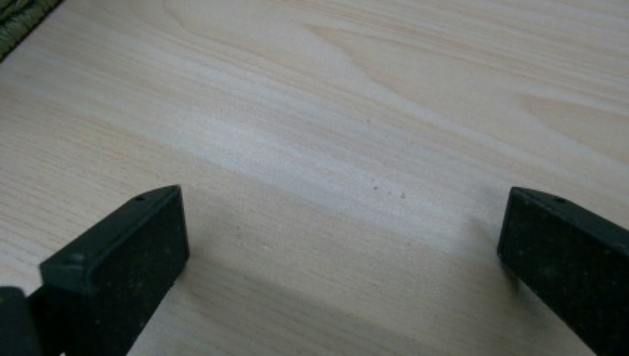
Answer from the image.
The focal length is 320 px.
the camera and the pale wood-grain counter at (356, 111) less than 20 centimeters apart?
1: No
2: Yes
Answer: 2
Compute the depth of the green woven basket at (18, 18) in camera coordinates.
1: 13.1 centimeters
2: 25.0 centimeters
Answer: 1
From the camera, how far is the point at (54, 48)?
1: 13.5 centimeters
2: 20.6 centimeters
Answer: 1
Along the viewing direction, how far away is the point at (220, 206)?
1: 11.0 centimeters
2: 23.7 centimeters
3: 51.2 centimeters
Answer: 1
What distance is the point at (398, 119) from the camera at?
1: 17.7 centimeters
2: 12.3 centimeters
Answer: 2
